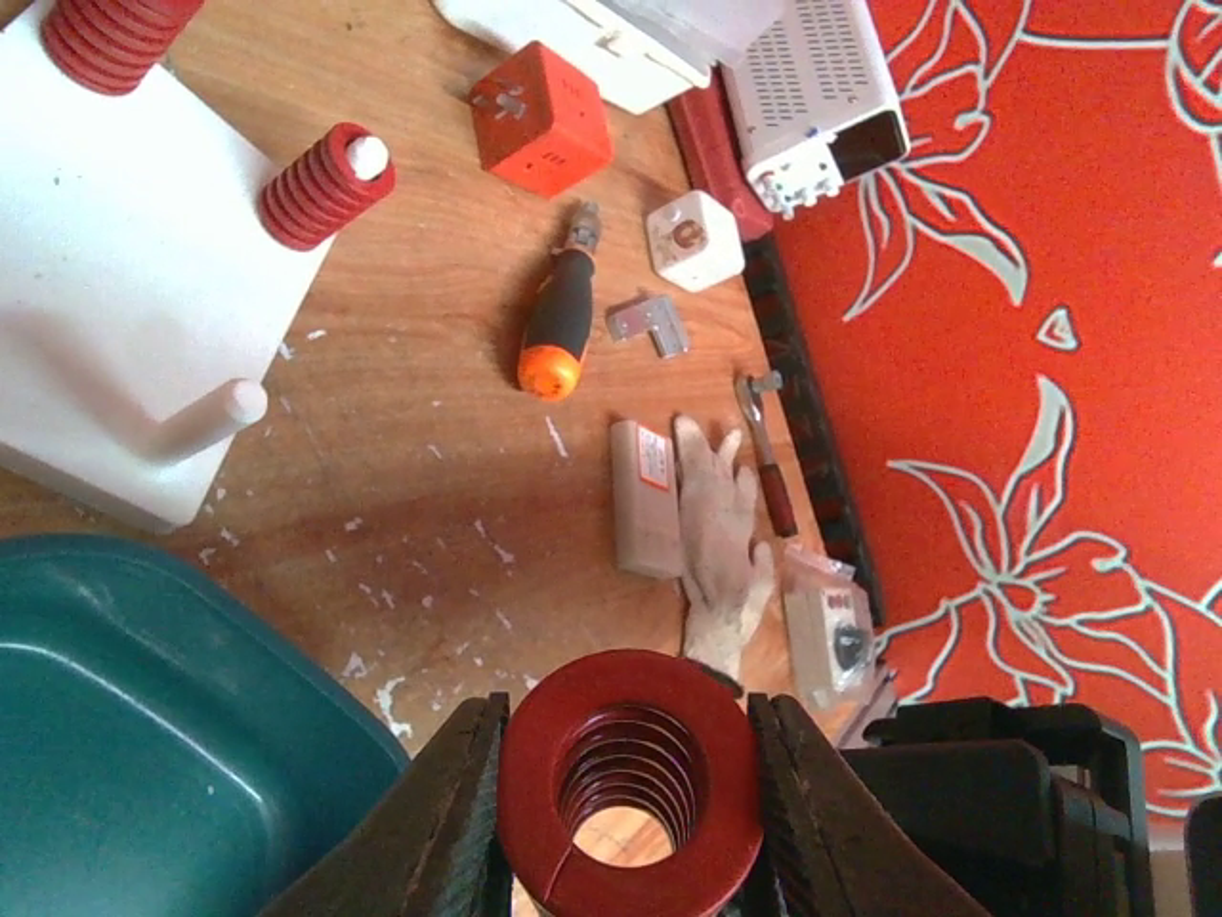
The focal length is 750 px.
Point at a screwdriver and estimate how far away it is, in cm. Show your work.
Position in the image: (562, 316)
Opposite edges: (540, 294), (592, 307)
Span in pixels = √((592 - 540)² + (307 - 294)²) = 54 px
Real span ≈ 3.1 cm
Distance = focal length · real span / span in pixels = 750 · 3.1 / 54 = 43.1 cm
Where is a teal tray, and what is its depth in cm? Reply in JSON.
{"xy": [188, 763], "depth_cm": 23.7}
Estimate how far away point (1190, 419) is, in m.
0.656
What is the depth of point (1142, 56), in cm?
64.5
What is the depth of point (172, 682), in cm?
22.9
